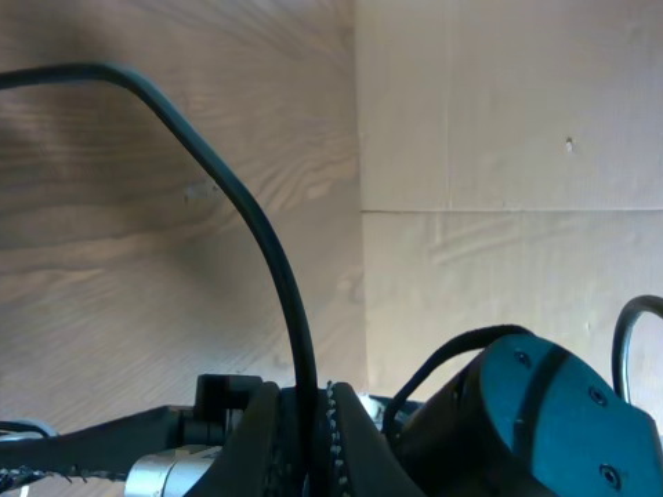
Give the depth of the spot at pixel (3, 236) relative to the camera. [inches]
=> 9.6
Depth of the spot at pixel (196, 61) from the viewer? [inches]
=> 15.9
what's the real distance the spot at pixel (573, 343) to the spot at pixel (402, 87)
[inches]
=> 22.1
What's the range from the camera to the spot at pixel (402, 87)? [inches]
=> 32.9
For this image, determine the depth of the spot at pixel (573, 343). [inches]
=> 32.8
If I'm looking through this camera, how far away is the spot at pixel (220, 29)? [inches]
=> 17.2
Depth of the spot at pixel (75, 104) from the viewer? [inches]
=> 11.3
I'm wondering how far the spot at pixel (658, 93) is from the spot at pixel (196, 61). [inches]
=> 27.2
